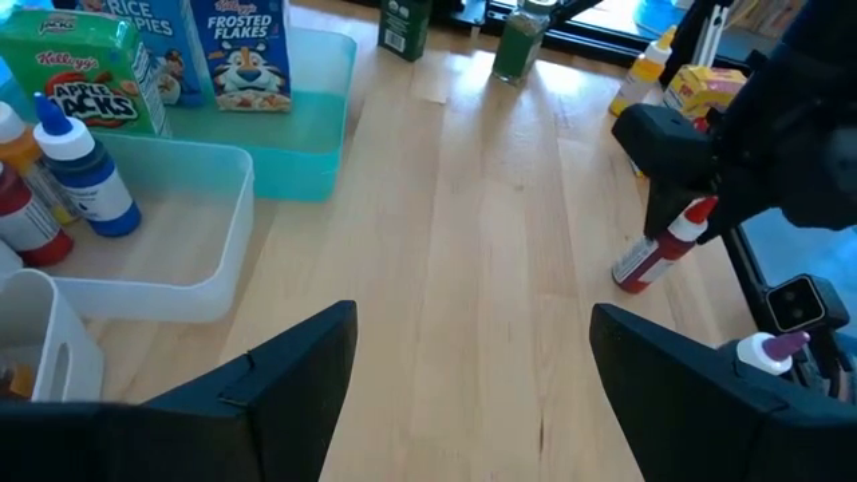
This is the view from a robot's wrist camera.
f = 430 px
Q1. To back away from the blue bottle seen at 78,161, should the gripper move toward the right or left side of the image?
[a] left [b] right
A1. b

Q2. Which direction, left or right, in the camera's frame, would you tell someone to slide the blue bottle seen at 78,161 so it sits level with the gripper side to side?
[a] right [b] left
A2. a

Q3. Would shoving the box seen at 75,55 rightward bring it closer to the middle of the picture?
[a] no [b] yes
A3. b

